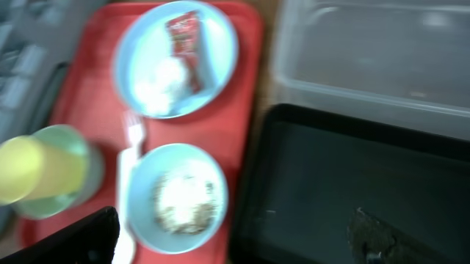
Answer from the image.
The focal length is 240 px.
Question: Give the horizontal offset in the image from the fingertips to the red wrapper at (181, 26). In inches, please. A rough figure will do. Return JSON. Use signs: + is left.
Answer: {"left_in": 3}

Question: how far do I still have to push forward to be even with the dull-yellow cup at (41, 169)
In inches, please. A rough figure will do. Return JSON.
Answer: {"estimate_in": 6}

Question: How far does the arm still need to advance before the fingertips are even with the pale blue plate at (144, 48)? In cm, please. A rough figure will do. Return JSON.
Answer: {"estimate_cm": 32}

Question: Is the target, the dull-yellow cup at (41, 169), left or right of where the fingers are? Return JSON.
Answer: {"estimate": "left"}

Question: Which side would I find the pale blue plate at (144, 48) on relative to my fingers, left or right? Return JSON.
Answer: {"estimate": "left"}

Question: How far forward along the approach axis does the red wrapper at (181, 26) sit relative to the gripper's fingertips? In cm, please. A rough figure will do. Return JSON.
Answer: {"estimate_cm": 32}

